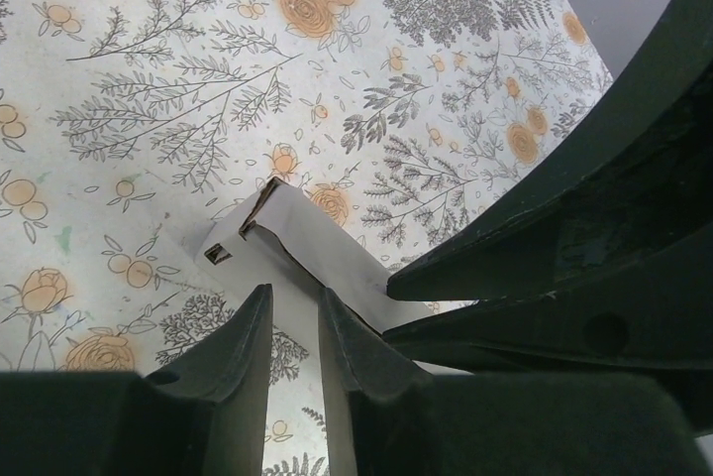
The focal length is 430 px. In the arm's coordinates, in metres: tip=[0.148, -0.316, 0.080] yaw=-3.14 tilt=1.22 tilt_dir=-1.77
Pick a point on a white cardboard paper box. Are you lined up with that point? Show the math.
White cardboard paper box: at (276, 243)
Going straight down, the gripper lands at: (294, 297)
Error right in the picture: about -0.012 m
Error up in the picture: about 0.016 m
Picture right, in the arm's axes = (cos(yaw), sin(yaw)) = (cos(-3.14), sin(-3.14)) = (-1.000, -0.002)
Picture up, in the arm's axes = (-sin(yaw), cos(yaw)) = (0.002, -1.000)
Move = error right * picture right + error up * picture up = -0.012 * (-1.000, -0.002) + 0.016 * (0.002, -1.000) = (0.012, -0.016) m
New position = tip + move = (0.148, -0.316) + (0.012, -0.016) = (0.160, -0.332) m
Length of the move = sqrt(0.012^2 + (-0.016)^2) = 0.02000 m
Lined up (within 0.02 m)? 0.02000 >= 0.02, so no
